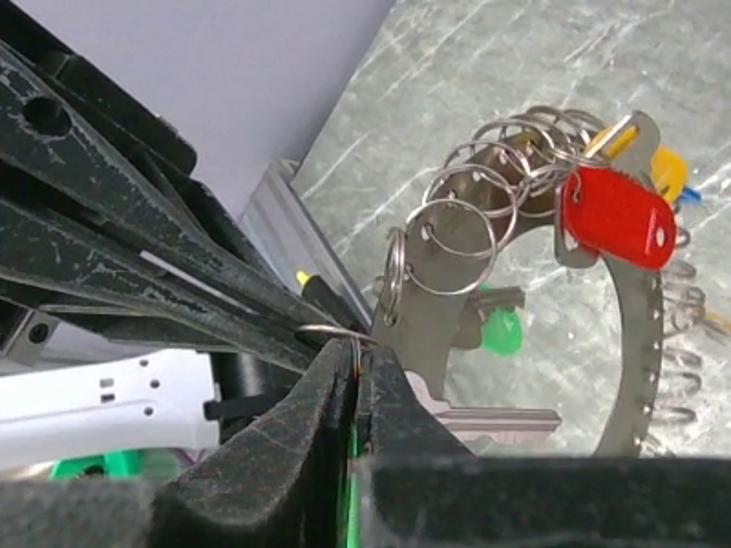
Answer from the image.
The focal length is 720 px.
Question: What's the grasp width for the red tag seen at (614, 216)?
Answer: 2.0 cm

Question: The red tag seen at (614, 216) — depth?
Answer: 18.6 cm

